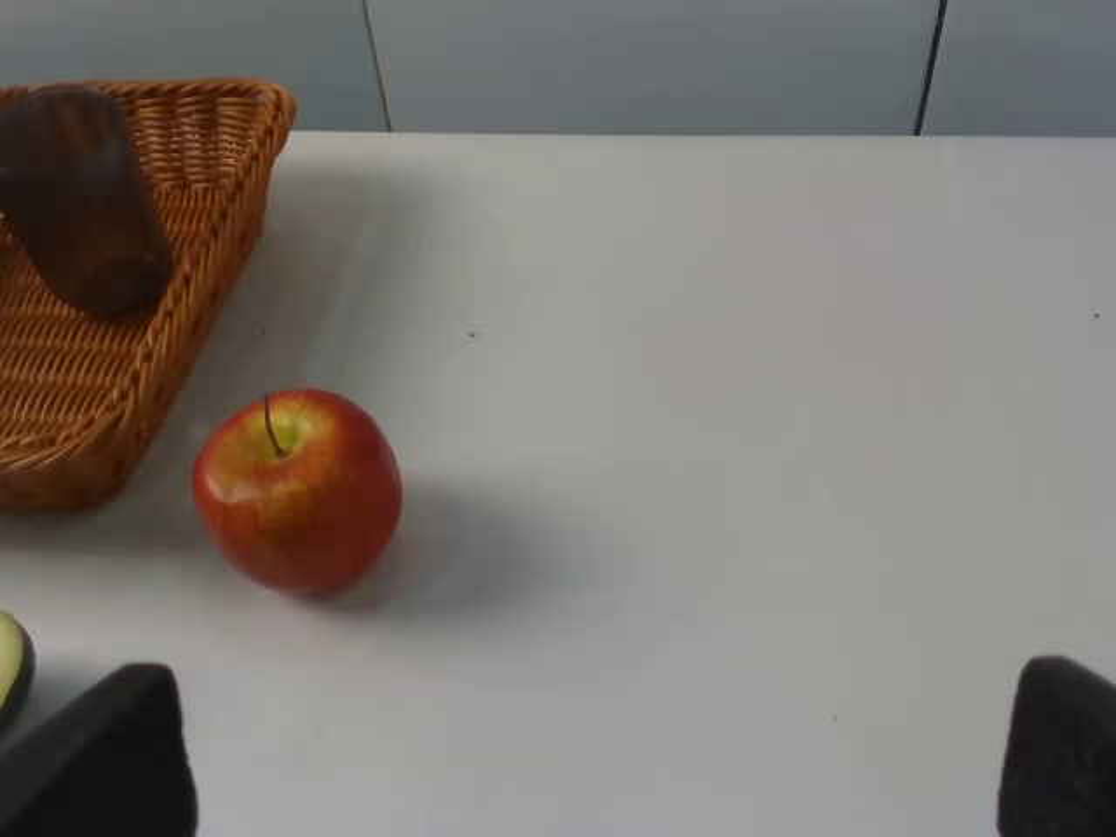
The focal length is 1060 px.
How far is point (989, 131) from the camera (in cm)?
82.8
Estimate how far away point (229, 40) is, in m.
0.879
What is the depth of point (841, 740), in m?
0.398
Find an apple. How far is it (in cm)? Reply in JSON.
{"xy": [299, 490], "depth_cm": 41.1}
